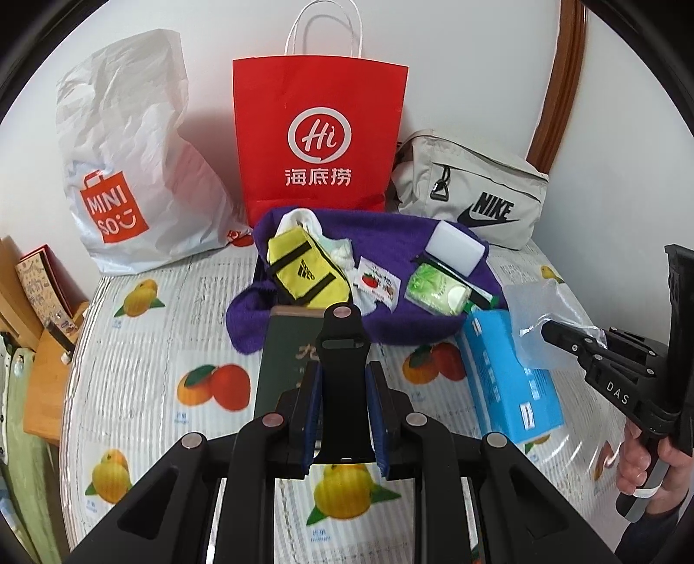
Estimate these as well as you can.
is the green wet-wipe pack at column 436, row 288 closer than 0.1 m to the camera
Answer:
no
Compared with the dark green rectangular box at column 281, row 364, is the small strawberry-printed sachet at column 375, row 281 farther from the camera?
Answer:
yes
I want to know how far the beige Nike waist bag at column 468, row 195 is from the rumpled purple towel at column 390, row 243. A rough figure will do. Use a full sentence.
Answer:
The beige Nike waist bag at column 468, row 195 and the rumpled purple towel at column 390, row 243 are 0.17 m apart.
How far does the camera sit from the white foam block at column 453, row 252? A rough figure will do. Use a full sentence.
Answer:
Measured from the camera, the white foam block at column 453, row 252 is 0.37 m away.
